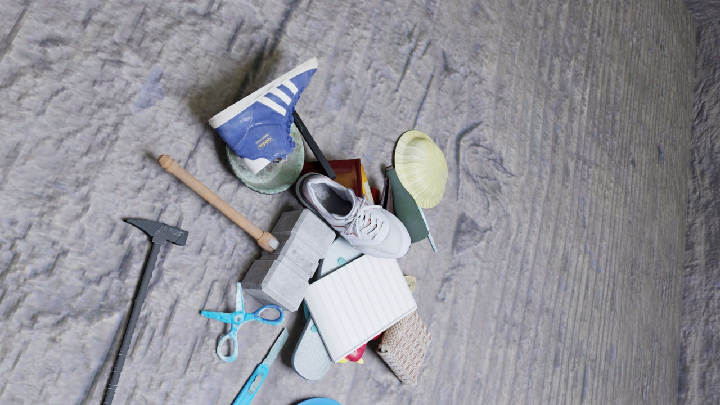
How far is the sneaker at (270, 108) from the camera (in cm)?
86.3
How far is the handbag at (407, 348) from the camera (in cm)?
106.8
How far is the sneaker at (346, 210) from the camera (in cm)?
89.6
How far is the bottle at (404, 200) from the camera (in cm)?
112.0
